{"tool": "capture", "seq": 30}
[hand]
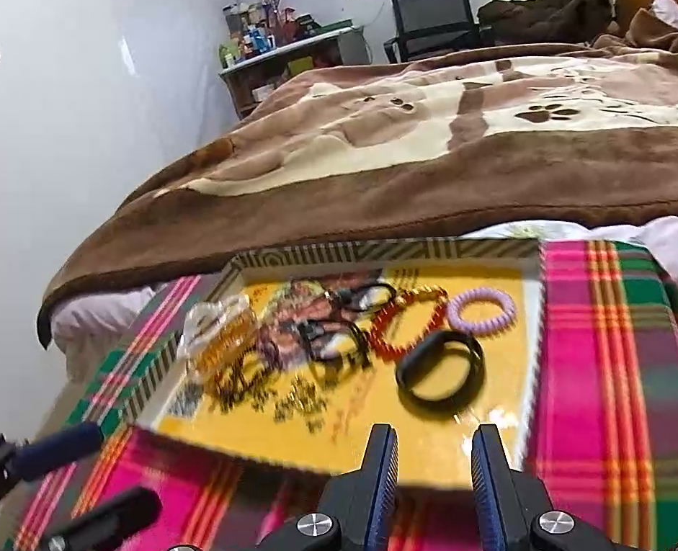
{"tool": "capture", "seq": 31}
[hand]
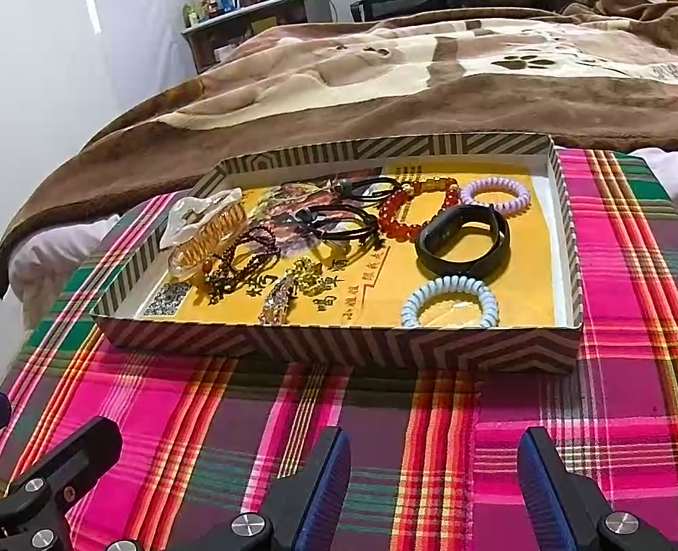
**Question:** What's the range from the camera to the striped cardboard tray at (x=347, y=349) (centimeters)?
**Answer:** 23.0

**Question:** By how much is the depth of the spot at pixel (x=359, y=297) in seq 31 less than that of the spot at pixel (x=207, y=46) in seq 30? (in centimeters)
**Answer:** 193.9

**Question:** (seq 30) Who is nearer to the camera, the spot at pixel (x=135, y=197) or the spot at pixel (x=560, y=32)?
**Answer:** spot at pixel (x=135, y=197)

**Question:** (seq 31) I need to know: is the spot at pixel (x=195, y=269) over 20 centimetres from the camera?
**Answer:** yes

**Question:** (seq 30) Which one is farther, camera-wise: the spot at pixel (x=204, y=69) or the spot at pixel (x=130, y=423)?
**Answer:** spot at pixel (x=204, y=69)

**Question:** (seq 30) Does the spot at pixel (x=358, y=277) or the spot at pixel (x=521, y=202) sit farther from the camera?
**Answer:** spot at pixel (x=521, y=202)

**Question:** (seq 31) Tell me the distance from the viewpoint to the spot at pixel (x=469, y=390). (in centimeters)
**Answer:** 20.9

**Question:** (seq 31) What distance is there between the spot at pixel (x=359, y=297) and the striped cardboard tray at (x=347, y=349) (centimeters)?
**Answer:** 5.7

